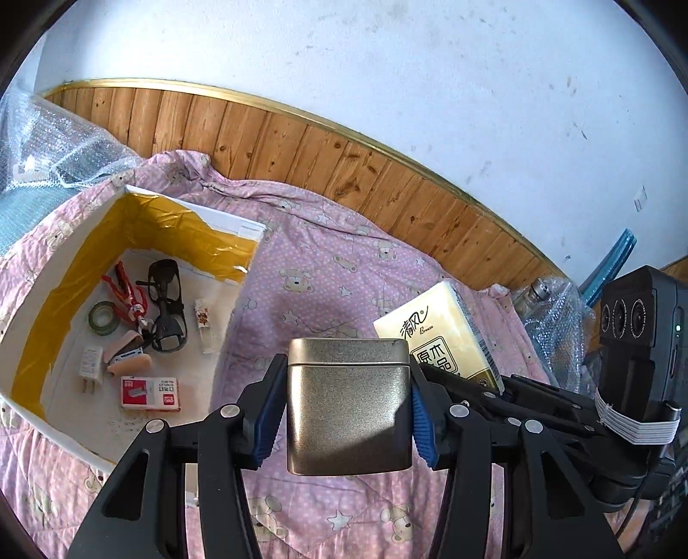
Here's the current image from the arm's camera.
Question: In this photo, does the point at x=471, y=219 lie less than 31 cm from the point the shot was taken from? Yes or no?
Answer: No.

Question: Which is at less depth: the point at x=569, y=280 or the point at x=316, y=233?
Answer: The point at x=316, y=233.

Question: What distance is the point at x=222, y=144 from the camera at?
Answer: 47.1 cm.

